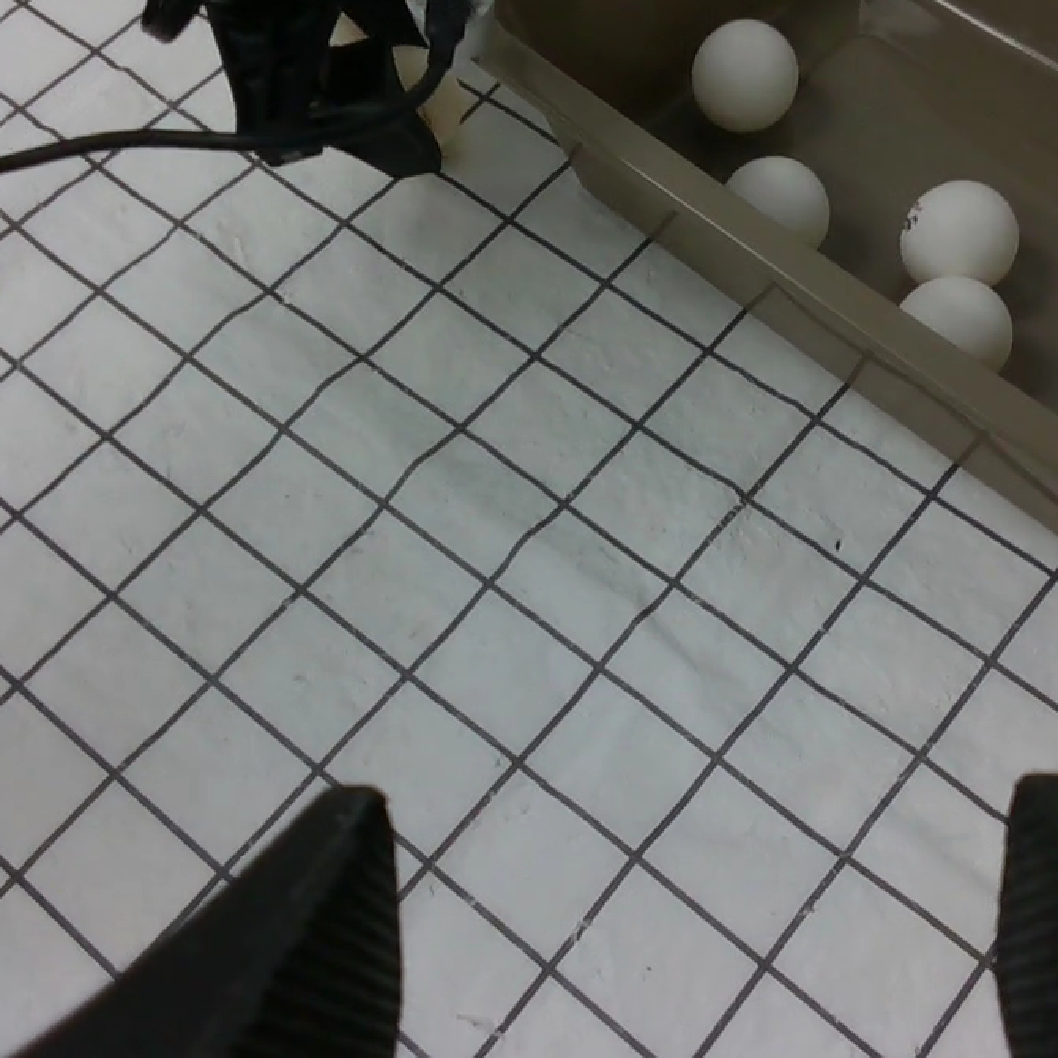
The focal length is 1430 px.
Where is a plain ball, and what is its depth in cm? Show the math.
Position in the image: (957, 240)
Opposite edges: (904, 228), (1017, 235)
Size in the image = √((1017 − 904)² + (235 − 228)²) = 113 px
True size ≈ 4.0 cm
Depth = focal length × true size ÷ size in the image = 1430 × 4.0 ÷ 113 = 50.6 cm
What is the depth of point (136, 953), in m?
0.420
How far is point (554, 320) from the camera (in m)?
0.516
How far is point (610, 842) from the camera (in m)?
0.430
